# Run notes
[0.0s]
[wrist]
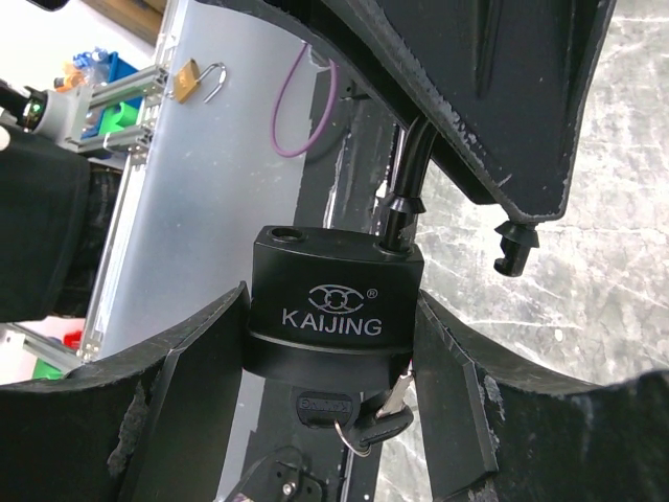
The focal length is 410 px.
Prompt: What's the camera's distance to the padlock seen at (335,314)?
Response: Maybe 11.6cm.

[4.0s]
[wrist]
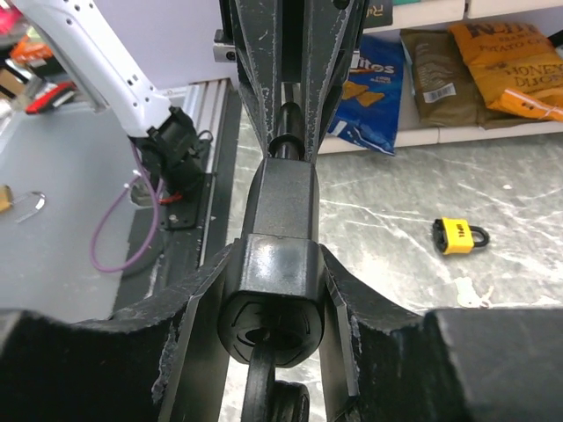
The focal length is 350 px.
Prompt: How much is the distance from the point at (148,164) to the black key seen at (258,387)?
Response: About 50.2cm, straight-line.

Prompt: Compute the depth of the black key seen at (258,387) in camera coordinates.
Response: 8.1cm.

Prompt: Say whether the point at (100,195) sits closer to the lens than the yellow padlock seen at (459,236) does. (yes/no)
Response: no

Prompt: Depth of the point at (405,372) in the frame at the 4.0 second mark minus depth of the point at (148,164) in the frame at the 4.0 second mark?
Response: About -48.4cm.

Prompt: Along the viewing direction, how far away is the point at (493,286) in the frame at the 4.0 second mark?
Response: It's roughly 43.7cm from the lens.

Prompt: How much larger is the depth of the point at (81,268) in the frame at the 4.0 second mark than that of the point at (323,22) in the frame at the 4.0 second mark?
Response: My estimate is 41.2cm.

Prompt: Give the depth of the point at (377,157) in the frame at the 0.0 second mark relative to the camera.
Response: Around 44.6cm.

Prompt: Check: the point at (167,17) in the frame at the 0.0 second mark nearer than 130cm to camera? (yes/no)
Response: yes

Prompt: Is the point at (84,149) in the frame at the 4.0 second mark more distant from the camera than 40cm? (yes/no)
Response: yes

